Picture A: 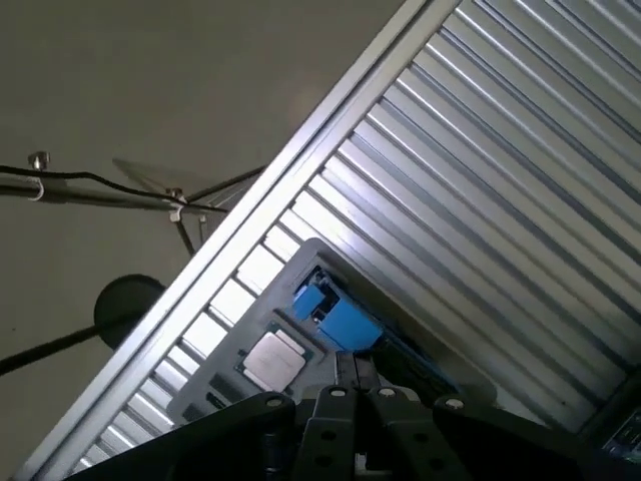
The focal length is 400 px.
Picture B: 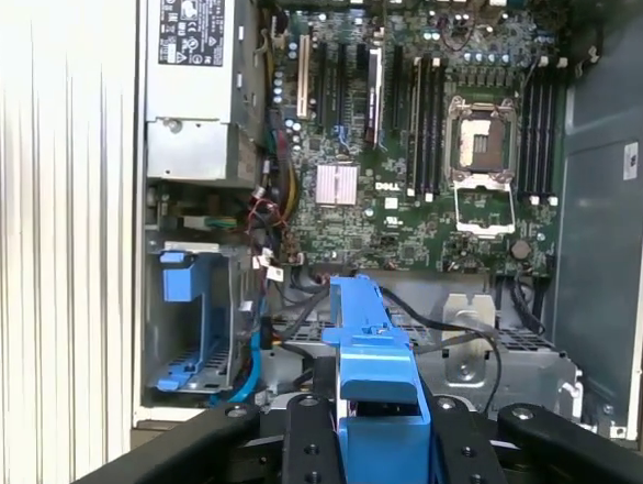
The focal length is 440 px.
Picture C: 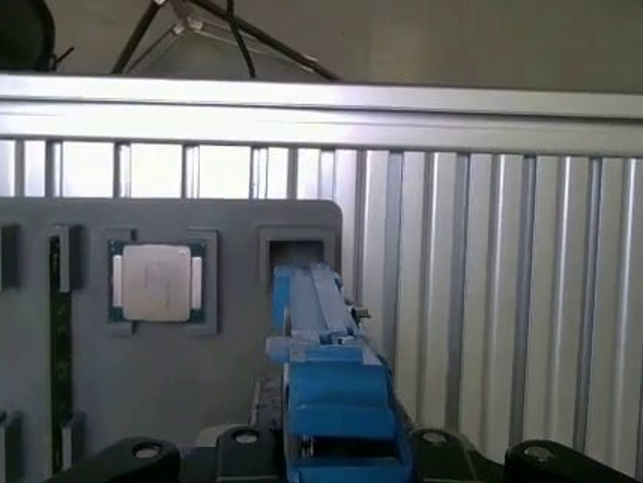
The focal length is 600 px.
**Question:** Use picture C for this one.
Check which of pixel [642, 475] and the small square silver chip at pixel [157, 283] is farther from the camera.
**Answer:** pixel [642, 475]

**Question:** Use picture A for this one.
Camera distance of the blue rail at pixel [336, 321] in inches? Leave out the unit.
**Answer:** 7.6

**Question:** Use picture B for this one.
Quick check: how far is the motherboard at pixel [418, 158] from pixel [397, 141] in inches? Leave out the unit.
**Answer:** 1.2

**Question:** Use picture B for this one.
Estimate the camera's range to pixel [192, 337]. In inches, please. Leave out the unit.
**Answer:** 17.9

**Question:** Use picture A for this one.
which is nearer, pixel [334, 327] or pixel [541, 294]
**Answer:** pixel [334, 327]

